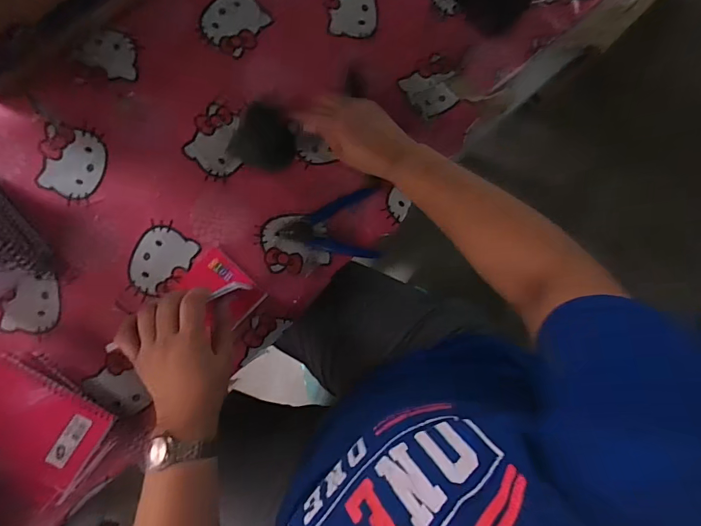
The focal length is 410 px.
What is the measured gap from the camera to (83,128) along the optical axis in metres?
0.495

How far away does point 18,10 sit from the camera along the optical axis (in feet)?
1.370

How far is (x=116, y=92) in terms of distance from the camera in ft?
1.645

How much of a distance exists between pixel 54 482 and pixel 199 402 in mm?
177

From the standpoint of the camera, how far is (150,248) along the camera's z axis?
1.609 ft

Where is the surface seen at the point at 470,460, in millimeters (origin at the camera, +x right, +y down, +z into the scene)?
(70, 113, 227)

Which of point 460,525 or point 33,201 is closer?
point 460,525

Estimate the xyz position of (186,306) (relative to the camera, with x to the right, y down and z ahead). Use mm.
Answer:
(-149, 40, 385)

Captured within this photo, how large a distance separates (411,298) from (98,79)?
469 mm

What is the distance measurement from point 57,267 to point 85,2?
0.310m

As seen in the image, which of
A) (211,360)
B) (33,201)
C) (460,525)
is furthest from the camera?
(33,201)

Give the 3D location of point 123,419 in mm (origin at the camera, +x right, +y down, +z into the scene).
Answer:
(-254, 177, 477)

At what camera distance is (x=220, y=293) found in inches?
16.10

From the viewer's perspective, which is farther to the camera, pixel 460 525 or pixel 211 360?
pixel 211 360

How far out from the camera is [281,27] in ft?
1.679

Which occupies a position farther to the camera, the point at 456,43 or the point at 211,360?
the point at 456,43

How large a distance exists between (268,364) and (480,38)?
101.0 centimetres

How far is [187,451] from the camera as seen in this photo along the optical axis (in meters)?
0.375

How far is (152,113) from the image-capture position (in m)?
0.502

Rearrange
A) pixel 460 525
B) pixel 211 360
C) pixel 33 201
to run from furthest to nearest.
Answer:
1. pixel 33 201
2. pixel 211 360
3. pixel 460 525

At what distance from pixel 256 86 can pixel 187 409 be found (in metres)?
0.370

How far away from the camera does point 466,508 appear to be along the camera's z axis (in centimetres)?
21.1

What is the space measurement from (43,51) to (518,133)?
3.752 feet
